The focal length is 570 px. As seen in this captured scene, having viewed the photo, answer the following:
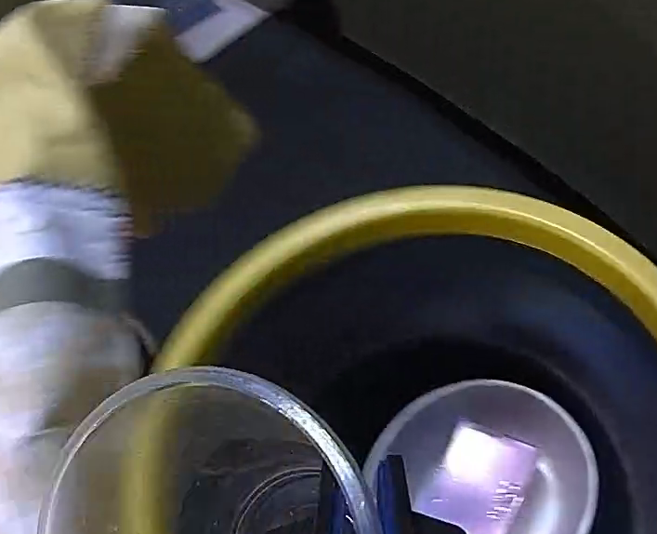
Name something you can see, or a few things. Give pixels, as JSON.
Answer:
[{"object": "clear cup", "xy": [134, 473]}, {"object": "white bowl", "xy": [552, 436]}]

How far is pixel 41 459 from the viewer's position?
19.3 centimetres

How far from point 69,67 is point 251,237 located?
0.79 metres

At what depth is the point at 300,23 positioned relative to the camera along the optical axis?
1342 mm

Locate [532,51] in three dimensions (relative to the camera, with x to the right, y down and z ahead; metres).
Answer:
(0.259, -0.287, 0.682)

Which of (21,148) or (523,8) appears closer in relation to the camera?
(21,148)

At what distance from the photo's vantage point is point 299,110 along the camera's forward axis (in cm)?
122.6

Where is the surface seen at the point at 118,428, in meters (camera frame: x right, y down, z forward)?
(-0.052, 0.038, 0.130)

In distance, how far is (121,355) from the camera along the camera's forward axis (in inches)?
10.00

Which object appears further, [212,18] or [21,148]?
[212,18]

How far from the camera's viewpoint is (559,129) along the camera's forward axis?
766mm

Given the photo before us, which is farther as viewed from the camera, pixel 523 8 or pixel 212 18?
pixel 212 18

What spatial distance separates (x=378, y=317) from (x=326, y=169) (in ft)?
2.92

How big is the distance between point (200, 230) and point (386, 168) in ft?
1.29

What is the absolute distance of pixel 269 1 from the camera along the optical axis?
139.6 cm

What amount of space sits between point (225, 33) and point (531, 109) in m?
0.99

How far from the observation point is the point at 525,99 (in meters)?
0.79

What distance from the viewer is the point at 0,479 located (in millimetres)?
188
